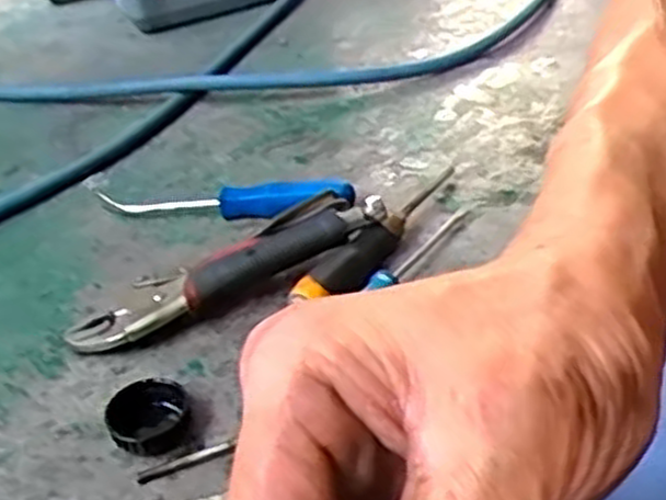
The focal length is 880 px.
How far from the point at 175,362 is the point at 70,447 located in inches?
3.09

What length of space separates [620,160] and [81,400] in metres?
0.38

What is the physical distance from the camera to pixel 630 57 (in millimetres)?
275

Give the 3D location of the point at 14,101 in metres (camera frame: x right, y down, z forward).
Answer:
(-0.302, -0.141, 0.838)

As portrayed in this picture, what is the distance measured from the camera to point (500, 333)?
0.563 ft

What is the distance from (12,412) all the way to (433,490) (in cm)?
41.9

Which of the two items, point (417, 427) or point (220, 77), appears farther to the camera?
point (220, 77)

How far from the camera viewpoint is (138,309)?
21.75 inches

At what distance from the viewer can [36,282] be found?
61.3 cm

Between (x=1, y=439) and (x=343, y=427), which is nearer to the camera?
(x=343, y=427)

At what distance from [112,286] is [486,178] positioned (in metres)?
0.29

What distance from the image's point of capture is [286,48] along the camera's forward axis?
0.90 meters

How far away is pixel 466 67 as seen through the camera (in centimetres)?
83.2

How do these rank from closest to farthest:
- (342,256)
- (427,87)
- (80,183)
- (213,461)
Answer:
(213,461)
(342,256)
(80,183)
(427,87)

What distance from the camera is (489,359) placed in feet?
0.54

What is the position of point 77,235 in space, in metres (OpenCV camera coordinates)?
(-0.188, -0.011, 0.650)

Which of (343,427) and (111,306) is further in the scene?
(111,306)

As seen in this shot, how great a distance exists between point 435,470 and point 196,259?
472 mm

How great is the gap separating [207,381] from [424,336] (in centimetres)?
35.9

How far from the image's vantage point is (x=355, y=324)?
0.18 metres

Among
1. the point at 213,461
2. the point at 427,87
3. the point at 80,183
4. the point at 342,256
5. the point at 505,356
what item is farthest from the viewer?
the point at 427,87

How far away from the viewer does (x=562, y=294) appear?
0.595ft

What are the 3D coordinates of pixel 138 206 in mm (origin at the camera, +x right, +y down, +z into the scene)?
(-148, -33, 669)
